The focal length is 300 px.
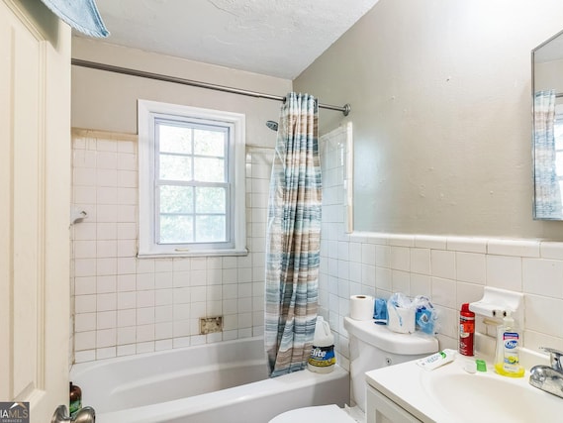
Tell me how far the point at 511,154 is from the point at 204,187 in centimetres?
191

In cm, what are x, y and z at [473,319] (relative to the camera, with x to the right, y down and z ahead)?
(67, 38, 106)

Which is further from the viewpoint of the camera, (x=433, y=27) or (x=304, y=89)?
(x=304, y=89)

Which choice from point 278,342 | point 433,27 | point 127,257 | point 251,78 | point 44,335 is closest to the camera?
point 44,335

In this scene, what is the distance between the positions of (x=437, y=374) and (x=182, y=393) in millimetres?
1725

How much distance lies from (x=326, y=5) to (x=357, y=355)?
5.90ft

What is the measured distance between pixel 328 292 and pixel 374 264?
51cm

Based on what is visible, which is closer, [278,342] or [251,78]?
[278,342]

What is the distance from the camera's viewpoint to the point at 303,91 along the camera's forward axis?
93.8 inches

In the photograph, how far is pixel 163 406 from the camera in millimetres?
1363

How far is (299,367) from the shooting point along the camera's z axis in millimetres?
1705

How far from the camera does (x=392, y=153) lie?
5.01 feet

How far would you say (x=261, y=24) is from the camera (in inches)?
71.0

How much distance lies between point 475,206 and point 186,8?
1.76 metres

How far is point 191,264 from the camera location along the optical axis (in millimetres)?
2197

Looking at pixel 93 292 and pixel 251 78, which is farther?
pixel 251 78

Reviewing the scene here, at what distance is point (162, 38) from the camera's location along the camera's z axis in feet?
6.42

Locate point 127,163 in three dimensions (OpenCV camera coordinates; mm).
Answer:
(-1036, -319, 2042)

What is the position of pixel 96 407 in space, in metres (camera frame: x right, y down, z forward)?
(-1.07, 1.13, 1.76)

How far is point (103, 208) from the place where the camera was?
198 cm

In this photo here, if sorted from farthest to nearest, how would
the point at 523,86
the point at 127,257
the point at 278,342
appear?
1. the point at 127,257
2. the point at 278,342
3. the point at 523,86

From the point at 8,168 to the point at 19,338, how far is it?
11.2 inches

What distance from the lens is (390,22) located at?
61.5 inches
